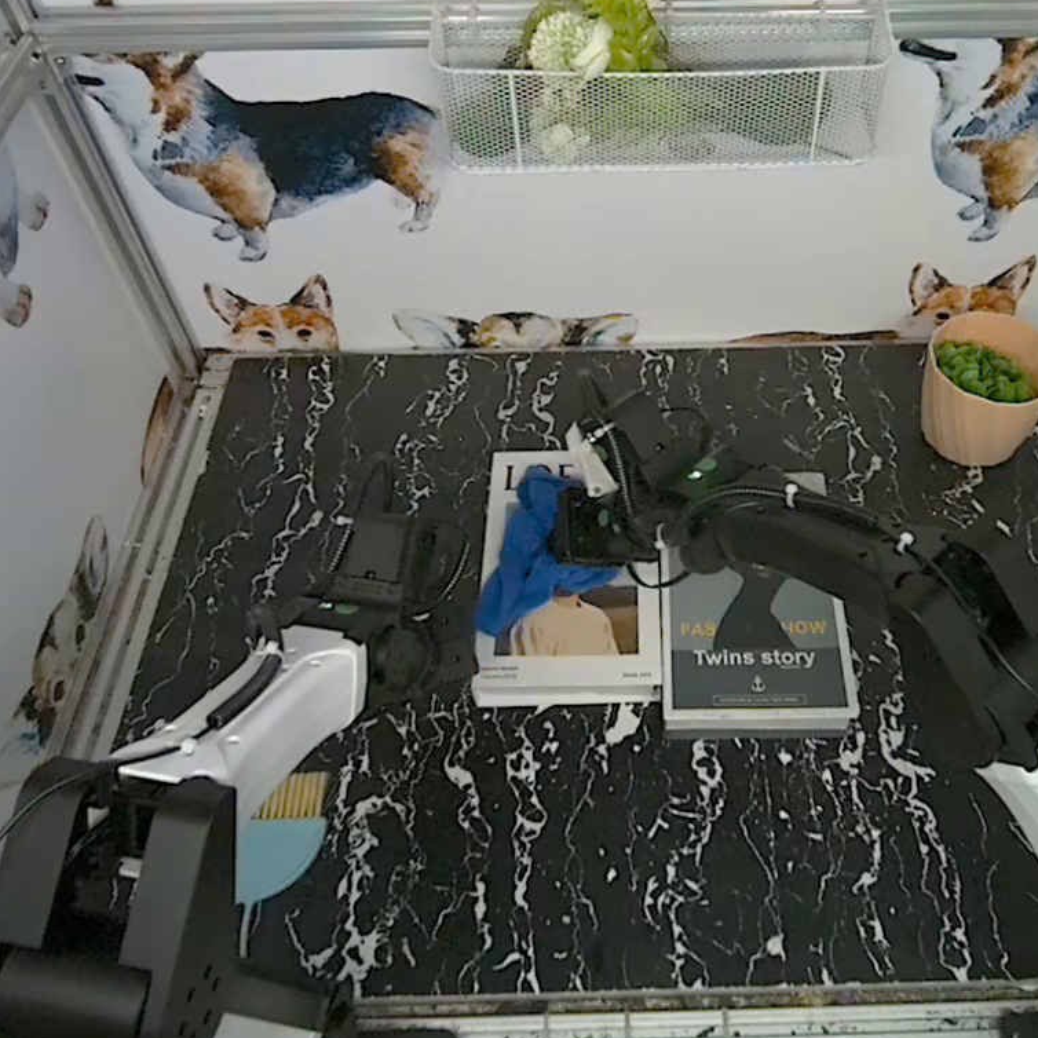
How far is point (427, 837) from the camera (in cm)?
87.8
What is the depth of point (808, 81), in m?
0.86
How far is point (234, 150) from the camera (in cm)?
106.5
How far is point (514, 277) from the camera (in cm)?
121.7
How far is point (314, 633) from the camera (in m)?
0.64
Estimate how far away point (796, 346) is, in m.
1.26
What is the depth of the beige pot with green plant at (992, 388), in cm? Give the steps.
Actual size ≈ 17.0 cm
Edges: (992, 310), (992, 465)
Size in pixels = 465 - 310 = 155 px
Focal length ≈ 1030 px
Depth = focal length × actual size / size in pixels = 1030 × 17.0 / 155 = 113.0 cm
